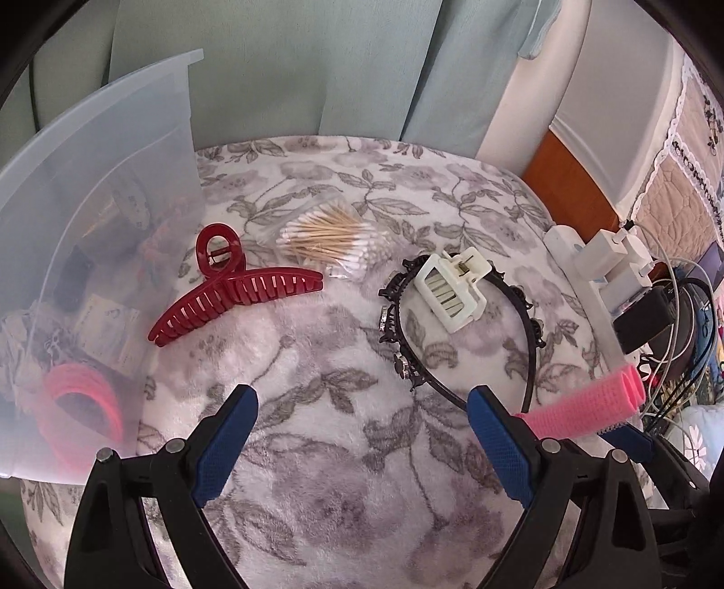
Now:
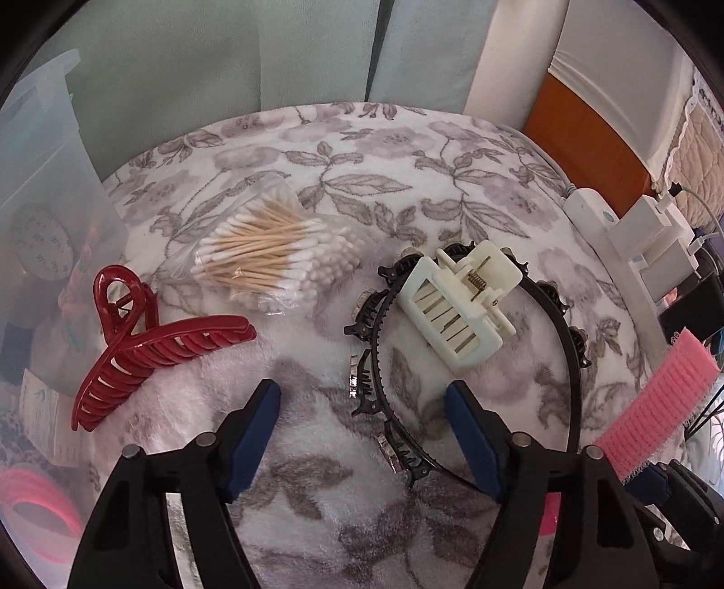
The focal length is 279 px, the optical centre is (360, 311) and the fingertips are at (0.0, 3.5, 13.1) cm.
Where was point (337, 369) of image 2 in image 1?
[372, 317]
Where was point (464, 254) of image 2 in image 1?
[457, 254]
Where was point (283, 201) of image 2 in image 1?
[343, 208]
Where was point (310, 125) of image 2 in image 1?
[356, 154]
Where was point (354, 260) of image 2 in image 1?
[388, 253]
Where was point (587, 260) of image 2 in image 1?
[556, 278]
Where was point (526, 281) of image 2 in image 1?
[500, 283]
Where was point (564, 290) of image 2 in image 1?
[531, 295]
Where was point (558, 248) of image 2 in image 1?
[532, 267]
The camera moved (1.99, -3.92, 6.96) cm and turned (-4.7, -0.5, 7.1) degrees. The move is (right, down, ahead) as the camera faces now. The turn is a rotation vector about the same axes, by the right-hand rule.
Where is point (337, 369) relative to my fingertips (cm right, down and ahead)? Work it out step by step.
Match in image 1: (372, 317)
Lens distortion: small
Corrected for the turn = (372, 317) rotated by (4.7, 0.5, -7.1) degrees = (374, 292)
Disparity in y = 292 − 369 = -77 px
Pixels from centre = 292 − 311 = -19 px
Depth = (focal length × move down − pixels from centre × move ahead) / disparity = (279 × (-3.92) − (-19) × 6.96) / (-77) = (-1093.68 − (-132.24)) / (-77) = -961.44 / (-77) = 12.5 cm
Right of the camera = (x − centre x) × depth / focal length = (337 − 360) × 12.5 / 279 = -1.0 cm
Down from the camera = (y − centre y) × depth / focal length = (369 − 311) × 12.5 / 279 = 2.6 cm
Offset = (right, down, depth) − fingertips = (-1.0, 2.6, 12.5) − (0.0, 3.5, 13.1) = (-1.0, -0.9, -0.6) cm
Would the fingertips close on that exact spot? yes
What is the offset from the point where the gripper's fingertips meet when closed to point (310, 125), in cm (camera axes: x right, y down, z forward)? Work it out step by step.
Match in image 1: (356, 154)
Lens distortion: too large to triangulate
Estimated depth ≈ 22.4 cm
Right of the camera ≈ -4.9 cm
Down from the camera ≈ -18.1 cm
Offset = (right, down, depth) − fingertips = (-4.9, -18.1, 22.4) − (0.0, 3.5, 13.1) = (-4.9, -21.6, 9.3) cm
Would the fingertips close on that exact spot? no
